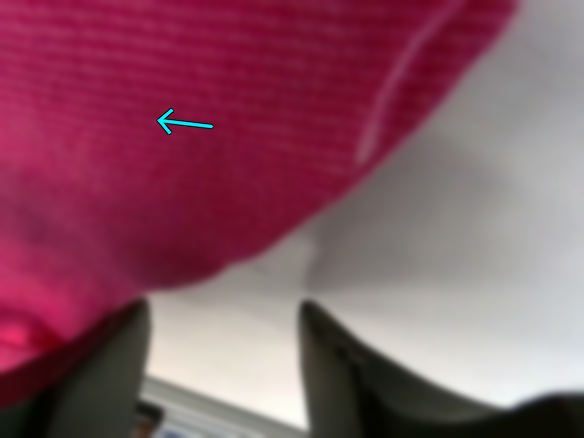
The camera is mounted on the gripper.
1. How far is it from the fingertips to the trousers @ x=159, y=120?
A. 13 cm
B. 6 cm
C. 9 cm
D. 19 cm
C
